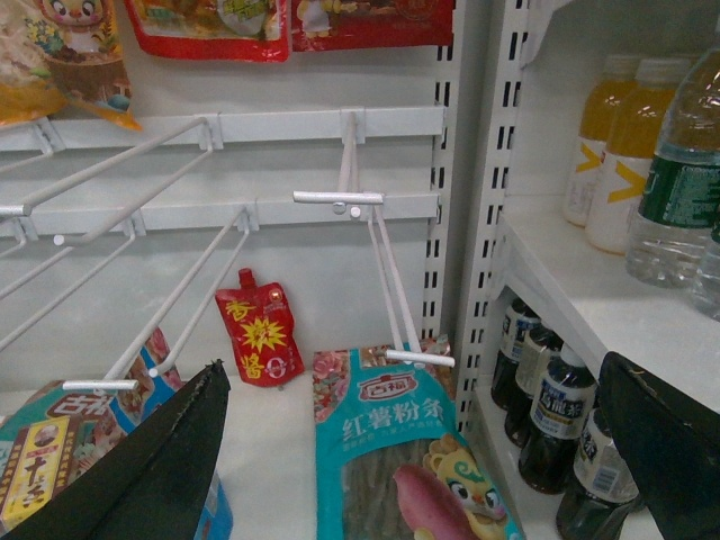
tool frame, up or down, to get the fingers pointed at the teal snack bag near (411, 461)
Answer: down
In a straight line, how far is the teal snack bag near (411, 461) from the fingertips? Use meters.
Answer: 0.421 m
